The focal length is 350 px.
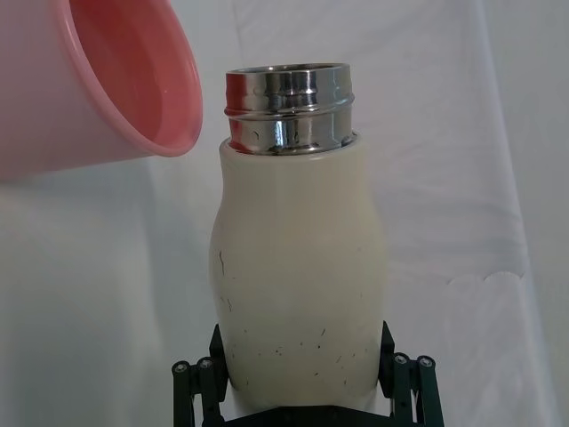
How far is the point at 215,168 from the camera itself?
1.129 ft

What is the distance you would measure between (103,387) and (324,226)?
0.479ft

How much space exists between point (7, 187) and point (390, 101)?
38.9cm

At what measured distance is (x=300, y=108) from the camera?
0.099 meters

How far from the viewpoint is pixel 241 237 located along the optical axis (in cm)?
11.2

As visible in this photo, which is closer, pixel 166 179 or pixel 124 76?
pixel 124 76

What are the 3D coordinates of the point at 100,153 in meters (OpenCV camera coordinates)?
(-0.061, -0.021, 0.113)

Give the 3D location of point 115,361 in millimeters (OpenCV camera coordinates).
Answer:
(-90, 75, 182)

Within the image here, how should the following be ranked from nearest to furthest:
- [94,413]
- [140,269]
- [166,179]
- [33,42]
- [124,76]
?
[33,42] < [124,76] < [94,413] < [140,269] < [166,179]

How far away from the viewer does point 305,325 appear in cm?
11.7

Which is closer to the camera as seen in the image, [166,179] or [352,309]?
[352,309]

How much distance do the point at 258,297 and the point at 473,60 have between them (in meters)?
0.412

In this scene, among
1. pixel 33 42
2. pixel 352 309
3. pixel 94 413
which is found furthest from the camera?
pixel 94 413

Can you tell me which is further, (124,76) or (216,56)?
(216,56)

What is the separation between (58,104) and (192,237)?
19.2 centimetres

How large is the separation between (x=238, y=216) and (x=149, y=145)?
3.5cm

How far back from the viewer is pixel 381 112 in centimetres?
42.5

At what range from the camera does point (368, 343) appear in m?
0.133

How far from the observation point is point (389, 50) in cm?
41.7

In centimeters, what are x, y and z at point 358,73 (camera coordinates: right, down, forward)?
(8.8, -18.0, 42.9)

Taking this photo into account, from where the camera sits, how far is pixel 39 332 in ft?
0.480

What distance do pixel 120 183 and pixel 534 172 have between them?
0.438 metres

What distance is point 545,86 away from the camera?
0.400m
